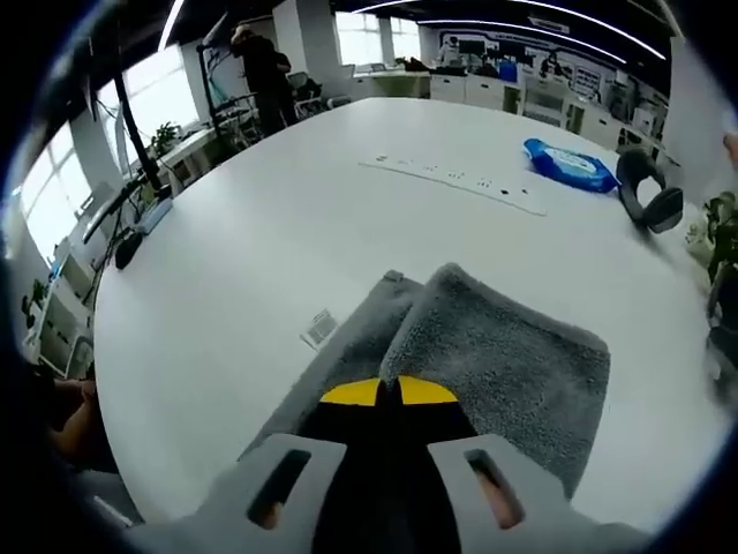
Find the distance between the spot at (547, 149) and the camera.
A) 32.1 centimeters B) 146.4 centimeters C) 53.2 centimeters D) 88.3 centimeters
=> A
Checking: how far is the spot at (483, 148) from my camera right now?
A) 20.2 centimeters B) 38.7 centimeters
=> B
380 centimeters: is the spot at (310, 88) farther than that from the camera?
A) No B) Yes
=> A
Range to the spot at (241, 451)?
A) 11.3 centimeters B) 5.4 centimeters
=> A
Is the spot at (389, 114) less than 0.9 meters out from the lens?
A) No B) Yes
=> B
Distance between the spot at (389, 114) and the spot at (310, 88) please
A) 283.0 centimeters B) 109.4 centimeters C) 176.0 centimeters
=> A
